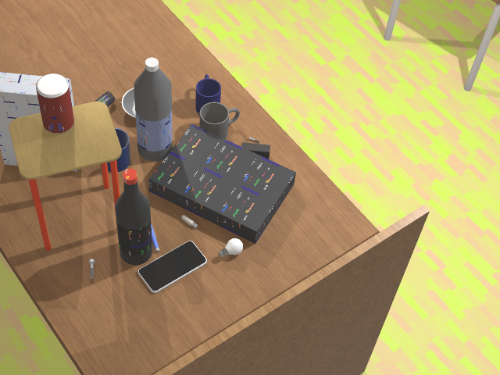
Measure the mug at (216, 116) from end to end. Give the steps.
Real size ≈ 8.8 cm
Edge pixels: (200, 109), (230, 123)
Size in the image = √((230 − 200)² + (123 − 109)²) = 33 px
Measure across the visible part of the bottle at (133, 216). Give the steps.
Real size ≈ 7.2 cm
Edge pixels: (116, 218), (150, 215)
Size in the image = √((150 − 116)² + (218 − 215)²) = 34 px
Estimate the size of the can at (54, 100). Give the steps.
Real size ≈ 13.0 cm
Edge pixels: (50, 74), (60, 133)
Size in the image = √((60 − 50)² + (133 − 74)²) = 60 px
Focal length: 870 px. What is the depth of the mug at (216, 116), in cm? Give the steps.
Depth = focal length × real size ÷ size in the image = 870 × 8.8 ÷ 33 = 232.0 cm
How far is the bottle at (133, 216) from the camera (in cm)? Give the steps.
Depth = focal length × real size ÷ size in the image = 870 × 7.2 ÷ 34 = 184.2 cm
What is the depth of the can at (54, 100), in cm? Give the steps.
Depth = focal length × real size ÷ size in the image = 870 × 13.0 ÷ 60 = 188.5 cm
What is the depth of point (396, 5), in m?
3.298
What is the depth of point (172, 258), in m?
2.035
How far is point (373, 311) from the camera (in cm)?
221.3
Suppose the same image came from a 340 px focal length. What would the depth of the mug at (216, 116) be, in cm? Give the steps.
Depth = focal length × real size ÷ size in the image = 340 × 8.8 ÷ 33 = 90.7 cm
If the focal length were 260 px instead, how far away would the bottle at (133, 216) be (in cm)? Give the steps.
Depth = focal length × real size ÷ size in the image = 260 × 7.2 ÷ 34 = 55.1 cm
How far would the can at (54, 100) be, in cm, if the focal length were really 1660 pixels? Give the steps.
Depth = focal length × real size ÷ size in the image = 1660 × 13.0 ÷ 60 = 359.7 cm
